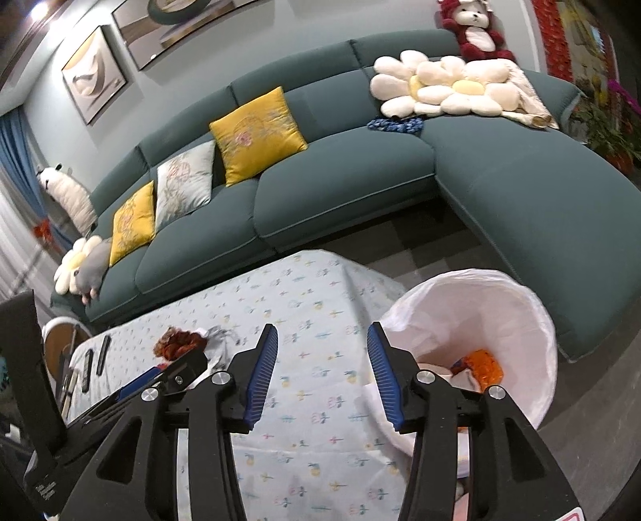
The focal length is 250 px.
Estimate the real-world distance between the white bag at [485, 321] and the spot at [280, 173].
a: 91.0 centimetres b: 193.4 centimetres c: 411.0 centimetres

a: 91.0 centimetres

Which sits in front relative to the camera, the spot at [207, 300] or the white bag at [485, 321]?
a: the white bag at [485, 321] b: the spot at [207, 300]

a: the white bag at [485, 321]

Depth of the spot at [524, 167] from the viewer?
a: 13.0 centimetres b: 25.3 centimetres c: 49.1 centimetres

c: 49.1 centimetres

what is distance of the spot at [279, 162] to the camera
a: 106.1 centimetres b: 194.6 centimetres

a: 106.1 centimetres

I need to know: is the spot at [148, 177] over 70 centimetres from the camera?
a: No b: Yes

b: Yes

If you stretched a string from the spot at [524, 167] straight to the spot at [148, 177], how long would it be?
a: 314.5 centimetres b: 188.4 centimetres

b: 188.4 centimetres

